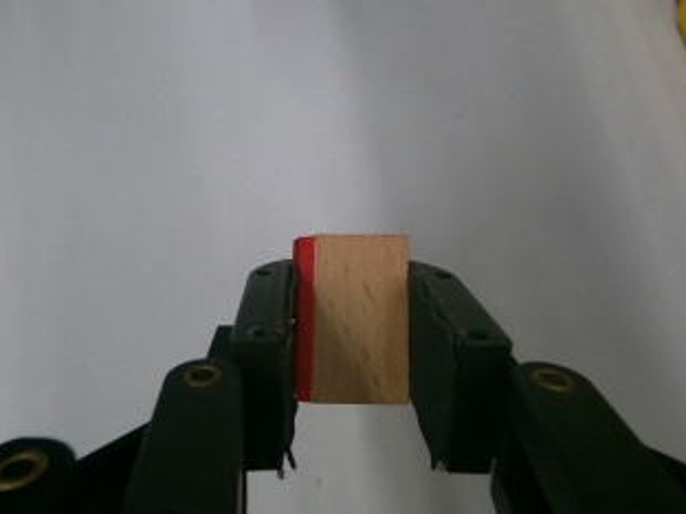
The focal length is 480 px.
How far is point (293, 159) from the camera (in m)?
0.172
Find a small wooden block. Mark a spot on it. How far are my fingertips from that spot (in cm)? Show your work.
Where the fingertips would meet: pixel (338, 291), depth ≈ 11.2 cm
Small wooden block: pixel (363, 319), depth ≈ 8.2 cm
Forward = object depth - fingertip depth = 8.2 - 11.2 = -3.0 cm
Right of the fingertips ≈ 0.2 cm
Down from the fingertips ≈ 0.3 cm
Total distance = sqrt(forward^2 + right^2 + down^2) = sqrt((-3.0)^2 + 0.2^2 + 0.3^2) = 3.0 cm
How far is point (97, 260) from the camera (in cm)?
16.8
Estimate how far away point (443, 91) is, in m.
0.174
